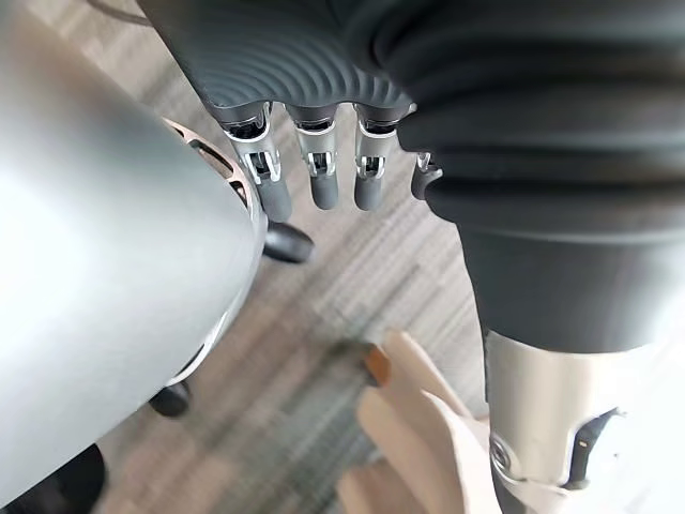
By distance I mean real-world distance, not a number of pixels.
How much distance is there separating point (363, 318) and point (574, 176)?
0.595 meters

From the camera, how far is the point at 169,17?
0.065 meters

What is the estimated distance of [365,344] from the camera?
25.01 inches

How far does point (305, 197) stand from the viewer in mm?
607

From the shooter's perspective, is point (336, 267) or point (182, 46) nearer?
point (182, 46)

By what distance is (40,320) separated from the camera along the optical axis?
0.094 metres

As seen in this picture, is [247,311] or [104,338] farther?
[247,311]

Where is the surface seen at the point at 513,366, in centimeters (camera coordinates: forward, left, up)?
(7.1, -3.5, -2.2)

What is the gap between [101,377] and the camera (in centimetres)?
11.8

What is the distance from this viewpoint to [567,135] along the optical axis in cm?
4.6

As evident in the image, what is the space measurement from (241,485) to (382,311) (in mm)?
429

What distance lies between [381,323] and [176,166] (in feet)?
1.795

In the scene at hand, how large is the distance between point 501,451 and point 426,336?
587mm

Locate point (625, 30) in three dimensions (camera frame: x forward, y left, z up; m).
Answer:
(0.038, -0.033, 0.028)

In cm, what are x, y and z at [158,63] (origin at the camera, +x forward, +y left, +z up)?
(59.4, 35.3, 37.2)

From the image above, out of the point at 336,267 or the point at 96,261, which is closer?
the point at 96,261

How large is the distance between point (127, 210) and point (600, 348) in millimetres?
134

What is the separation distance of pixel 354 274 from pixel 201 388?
0.353m

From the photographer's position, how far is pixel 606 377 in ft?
0.201

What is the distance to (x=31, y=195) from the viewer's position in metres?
0.088

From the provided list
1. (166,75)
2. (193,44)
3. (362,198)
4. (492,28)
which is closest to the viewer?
(492,28)

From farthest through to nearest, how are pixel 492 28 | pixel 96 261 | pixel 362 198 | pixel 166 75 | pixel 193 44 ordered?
pixel 166 75
pixel 362 198
pixel 96 261
pixel 193 44
pixel 492 28

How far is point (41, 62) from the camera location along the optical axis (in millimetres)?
93
